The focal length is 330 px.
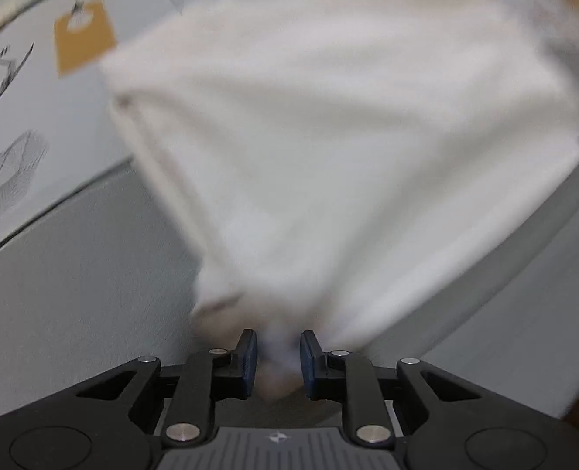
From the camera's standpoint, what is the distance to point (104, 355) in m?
0.155

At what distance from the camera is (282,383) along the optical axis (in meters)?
0.150

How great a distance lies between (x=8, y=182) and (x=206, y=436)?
0.805 ft

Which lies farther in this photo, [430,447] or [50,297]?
[50,297]

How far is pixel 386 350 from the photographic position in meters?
0.168

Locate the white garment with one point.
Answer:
(334,151)

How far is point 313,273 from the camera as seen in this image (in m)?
0.161

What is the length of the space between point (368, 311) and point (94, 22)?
0.352 meters

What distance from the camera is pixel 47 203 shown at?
0.176 m

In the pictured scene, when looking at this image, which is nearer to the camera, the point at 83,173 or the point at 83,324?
the point at 83,324

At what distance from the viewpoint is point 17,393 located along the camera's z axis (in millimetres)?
137

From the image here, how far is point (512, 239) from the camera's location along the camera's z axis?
201 mm

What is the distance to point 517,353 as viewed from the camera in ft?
0.582

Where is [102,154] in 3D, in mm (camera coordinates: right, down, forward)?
(-126, -57, 190)

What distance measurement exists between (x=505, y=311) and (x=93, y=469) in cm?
23.8

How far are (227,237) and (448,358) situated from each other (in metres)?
0.152

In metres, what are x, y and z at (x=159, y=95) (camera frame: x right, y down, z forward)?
(-0.079, -0.088, 0.177)

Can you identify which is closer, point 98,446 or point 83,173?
point 98,446
